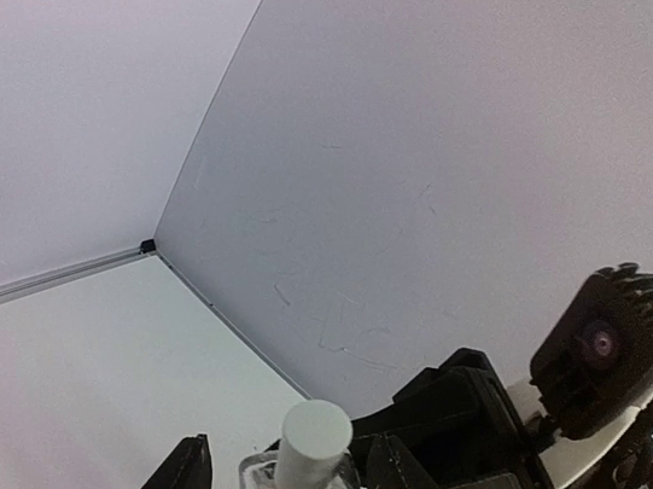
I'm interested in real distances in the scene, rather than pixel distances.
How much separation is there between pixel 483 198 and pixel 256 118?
1.277 feet

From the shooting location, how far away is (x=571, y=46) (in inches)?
17.51

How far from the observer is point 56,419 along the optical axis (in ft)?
1.334

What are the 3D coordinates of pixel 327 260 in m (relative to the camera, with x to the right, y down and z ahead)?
(0.002, 0.025, 0.662)

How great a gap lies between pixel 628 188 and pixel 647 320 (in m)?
0.496

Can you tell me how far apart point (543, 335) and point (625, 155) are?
27.9cm

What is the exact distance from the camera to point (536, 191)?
0.510 meters

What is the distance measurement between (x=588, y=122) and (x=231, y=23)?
0.567 meters

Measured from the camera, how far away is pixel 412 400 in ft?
0.463

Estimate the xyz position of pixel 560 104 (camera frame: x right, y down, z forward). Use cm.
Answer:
(31.7, -18.6, 47.1)

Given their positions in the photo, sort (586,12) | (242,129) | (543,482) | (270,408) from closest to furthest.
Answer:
(543,482)
(586,12)
(270,408)
(242,129)

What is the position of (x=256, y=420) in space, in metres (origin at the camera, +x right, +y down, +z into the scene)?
(-0.106, 0.274, 0.593)

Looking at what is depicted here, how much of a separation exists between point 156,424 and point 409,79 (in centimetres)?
60.2

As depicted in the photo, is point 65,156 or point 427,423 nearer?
point 427,423

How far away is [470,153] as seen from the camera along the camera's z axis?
539 millimetres

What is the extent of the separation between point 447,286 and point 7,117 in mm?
640

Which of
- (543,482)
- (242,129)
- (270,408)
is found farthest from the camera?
(242,129)

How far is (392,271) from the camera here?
0.621m

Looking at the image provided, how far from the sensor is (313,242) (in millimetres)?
667

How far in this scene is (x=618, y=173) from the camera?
454mm

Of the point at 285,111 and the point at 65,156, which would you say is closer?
the point at 65,156

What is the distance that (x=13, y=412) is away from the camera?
0.375 meters
